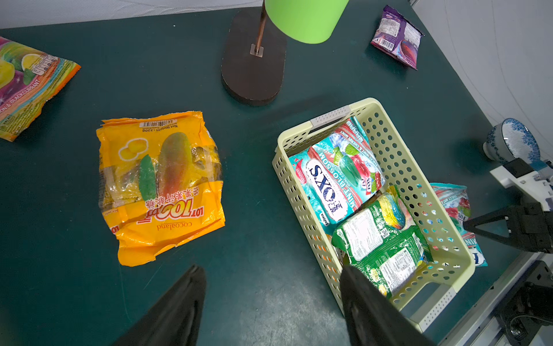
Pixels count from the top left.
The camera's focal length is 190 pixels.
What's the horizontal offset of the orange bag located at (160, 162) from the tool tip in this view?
It comes to 14.5 centimetres left.
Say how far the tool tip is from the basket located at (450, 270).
Around 34.8 centimetres, I'd say.
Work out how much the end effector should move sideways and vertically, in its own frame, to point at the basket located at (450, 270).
It's 26.9 centimetres right and 17.6 centimetres down in the gripper's frame.
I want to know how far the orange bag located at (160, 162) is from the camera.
Somewhere near 24.9 centimetres.
